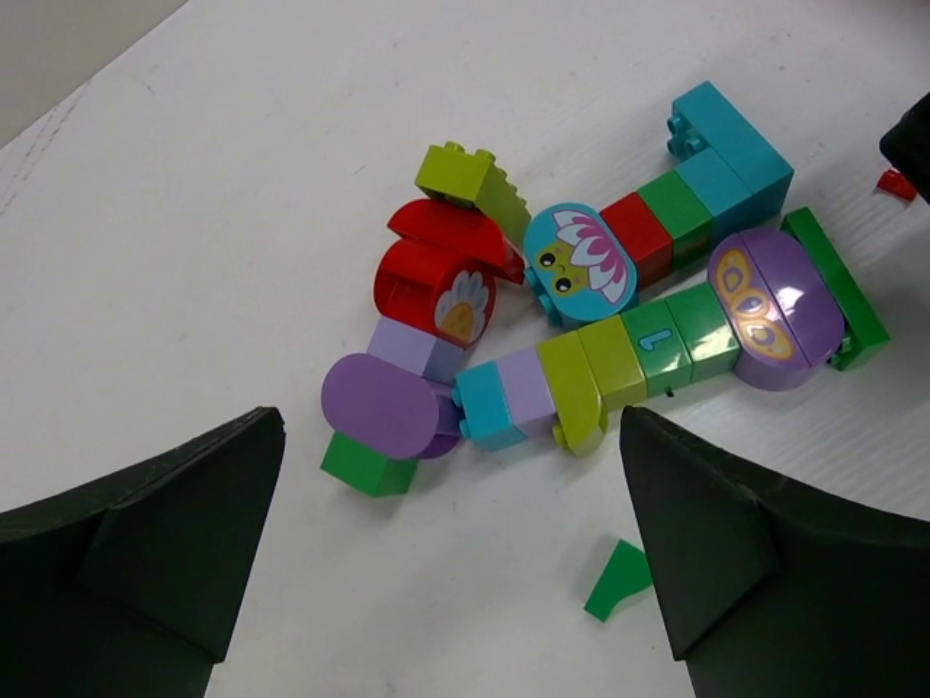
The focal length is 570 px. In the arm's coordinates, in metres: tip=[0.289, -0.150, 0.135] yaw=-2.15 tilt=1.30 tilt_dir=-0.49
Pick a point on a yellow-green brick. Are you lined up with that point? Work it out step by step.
Yellow-green brick: pixel (612, 359)
Going straight down, the gripper lands at: (541, 491)
Gap right in the image ≈ 0.039 m
Gap up in the image ≈ 0.046 m
Image right, in the arm's axes = (cos(yaw), sin(yaw)) = (cos(-2.15), sin(-2.15)) = (-0.547, -0.837)
Image up, in the arm's axes = (-sin(yaw), cos(yaw)) = (0.837, -0.547)
Move = gap right · image right + gap up · image up = 0.039 · (-0.547, -0.837) + 0.046 · (0.837, -0.547) = (0.017, -0.058) m
New position = tip + move = (0.289, -0.150) + (0.017, -0.058) = (0.306, -0.208) m
Length of the move = √(0.017² + (-0.058)²) = 0.060 m
Lined up (within 0.02 m)? 0.060 ≥ 0.02, so no
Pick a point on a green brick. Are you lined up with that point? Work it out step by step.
Green brick: pixel (699, 316)
Going straight down, the gripper lands at: (541, 491)
Gap right in the image ≈ 0.075 m
Gap up in the image ≈ 0.060 m
Image right, in the arm's axes = (cos(yaw), sin(yaw)) = (cos(-2.15), sin(-2.15)) = (-0.547, -0.837)
Image up, in the arm's axes = (-sin(yaw), cos(yaw)) = (0.837, -0.547)
Move = gap right · image right + gap up · image up = 0.075 · (-0.547, -0.837) + 0.060 · (0.837, -0.547) = (0.009, -0.096) m
New position = tip + move = (0.289, -0.150) + (0.009, -0.096) = (0.298, -0.246) m
Length of the move = √(0.009² + (-0.096)²) = 0.096 m
Lined up (within 0.02 m)? 0.096 ≥ 0.02, so no
